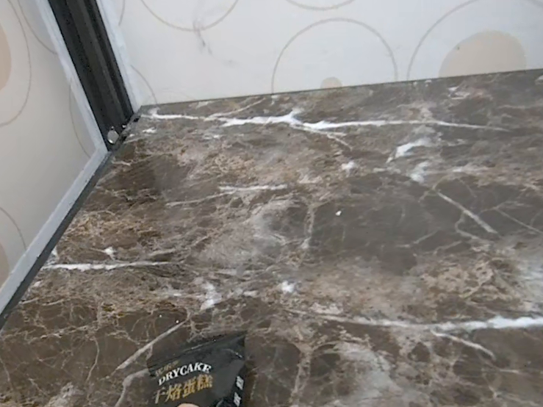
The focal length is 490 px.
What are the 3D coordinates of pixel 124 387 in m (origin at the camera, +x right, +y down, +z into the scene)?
(-0.075, 0.088, 0.235)

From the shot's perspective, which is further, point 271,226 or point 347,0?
point 347,0

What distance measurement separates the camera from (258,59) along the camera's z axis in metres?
0.473

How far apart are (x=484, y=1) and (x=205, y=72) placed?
0.739ft

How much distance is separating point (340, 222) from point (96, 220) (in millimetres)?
172

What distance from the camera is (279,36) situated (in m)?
0.459

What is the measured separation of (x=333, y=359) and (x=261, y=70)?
0.305 metres

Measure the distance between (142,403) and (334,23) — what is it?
1.091 ft

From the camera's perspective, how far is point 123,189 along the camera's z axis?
0.373m

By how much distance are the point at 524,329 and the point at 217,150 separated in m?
0.235

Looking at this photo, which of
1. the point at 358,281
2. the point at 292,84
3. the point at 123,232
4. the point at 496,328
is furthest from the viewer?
the point at 292,84

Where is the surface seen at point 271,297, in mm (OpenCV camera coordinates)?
(-1, 48, 269)

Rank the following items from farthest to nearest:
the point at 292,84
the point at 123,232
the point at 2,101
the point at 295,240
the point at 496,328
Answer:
the point at 292,84 → the point at 2,101 → the point at 123,232 → the point at 295,240 → the point at 496,328

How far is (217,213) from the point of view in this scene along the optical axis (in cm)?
33.3

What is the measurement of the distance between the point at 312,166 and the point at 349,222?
0.062 m

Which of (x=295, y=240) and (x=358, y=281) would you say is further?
(x=295, y=240)

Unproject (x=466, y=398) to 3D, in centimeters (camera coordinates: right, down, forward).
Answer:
(7.9, 7.7, 21.3)

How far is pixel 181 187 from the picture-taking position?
0.362 meters

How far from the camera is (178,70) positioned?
0.493m

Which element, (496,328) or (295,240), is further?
(295,240)

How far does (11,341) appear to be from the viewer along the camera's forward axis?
0.269m

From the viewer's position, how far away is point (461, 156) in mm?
336

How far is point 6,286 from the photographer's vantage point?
1.219ft
